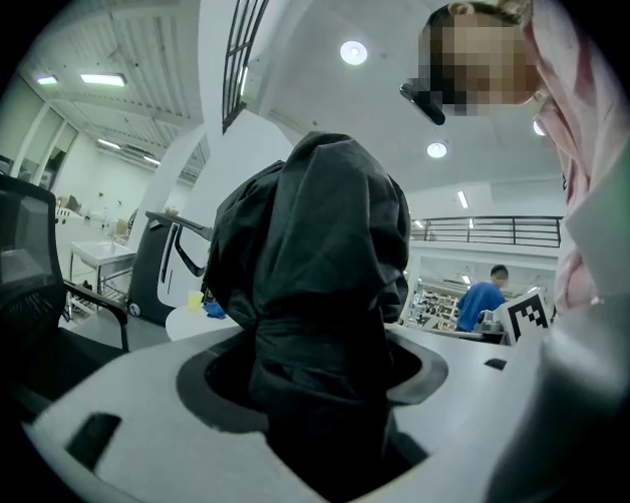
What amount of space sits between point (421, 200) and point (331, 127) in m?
4.730

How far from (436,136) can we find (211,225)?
6281mm

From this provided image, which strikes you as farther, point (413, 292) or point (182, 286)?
point (413, 292)

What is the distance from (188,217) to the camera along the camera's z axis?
7.054 feet

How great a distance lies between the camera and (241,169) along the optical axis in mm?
2538

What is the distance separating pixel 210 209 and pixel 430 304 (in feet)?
19.142

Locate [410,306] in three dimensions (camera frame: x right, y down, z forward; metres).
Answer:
(2.782, 1.602, 3.851)

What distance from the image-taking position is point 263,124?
8.684 ft

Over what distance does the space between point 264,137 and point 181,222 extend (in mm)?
2690

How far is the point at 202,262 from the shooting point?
1.328 m

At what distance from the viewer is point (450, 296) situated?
134.43 inches

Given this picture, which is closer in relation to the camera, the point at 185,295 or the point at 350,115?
the point at 185,295

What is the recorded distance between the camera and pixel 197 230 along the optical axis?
1.219 meters

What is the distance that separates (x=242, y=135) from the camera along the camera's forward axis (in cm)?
246.5

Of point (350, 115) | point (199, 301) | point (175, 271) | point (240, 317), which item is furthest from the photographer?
point (350, 115)

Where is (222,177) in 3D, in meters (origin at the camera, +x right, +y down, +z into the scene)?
(-1.718, -1.363, 2.381)

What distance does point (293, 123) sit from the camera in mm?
5002

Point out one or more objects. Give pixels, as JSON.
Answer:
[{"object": "umbrella", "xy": [315, 265]}]
